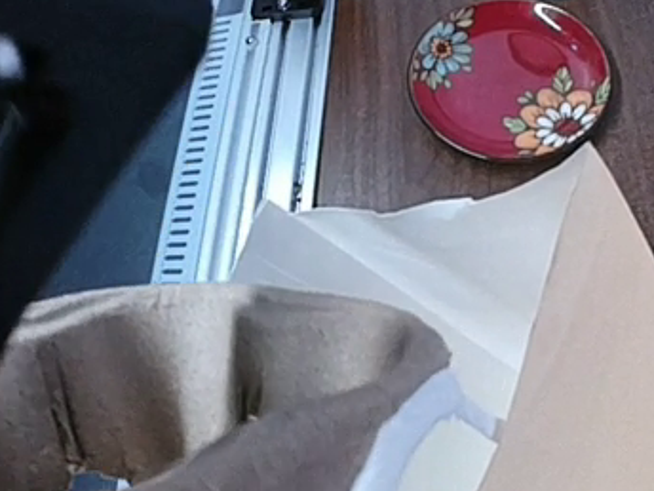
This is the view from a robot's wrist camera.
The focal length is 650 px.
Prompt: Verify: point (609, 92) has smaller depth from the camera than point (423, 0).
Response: Yes.

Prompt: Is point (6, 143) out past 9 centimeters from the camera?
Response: No.

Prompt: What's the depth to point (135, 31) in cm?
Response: It's roughly 6.1 centimeters from the lens.

